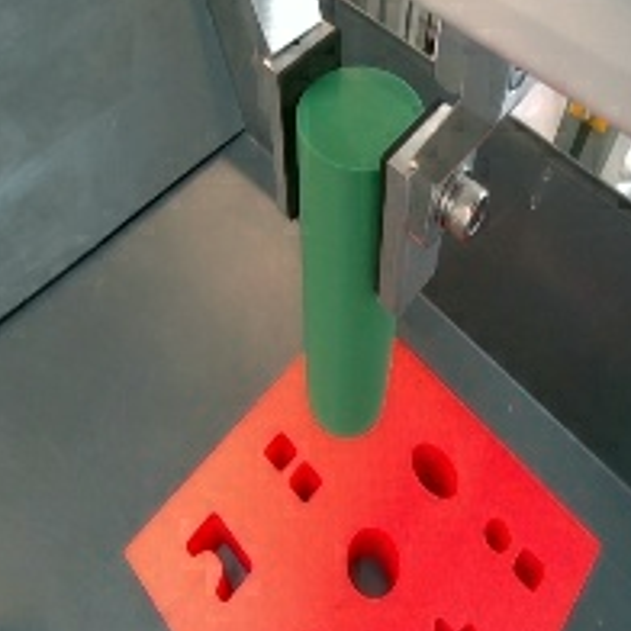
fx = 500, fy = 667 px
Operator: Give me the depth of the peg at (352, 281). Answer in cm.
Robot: 13.7 cm, roughly.
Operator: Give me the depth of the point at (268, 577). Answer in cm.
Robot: 32.1 cm, roughly.
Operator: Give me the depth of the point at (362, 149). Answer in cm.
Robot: 12.0 cm, roughly.
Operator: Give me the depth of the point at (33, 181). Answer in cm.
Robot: 48.1 cm, roughly.
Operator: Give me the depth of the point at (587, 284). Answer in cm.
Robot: 35.5 cm, roughly.
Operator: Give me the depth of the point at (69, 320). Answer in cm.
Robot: 47.2 cm, roughly.
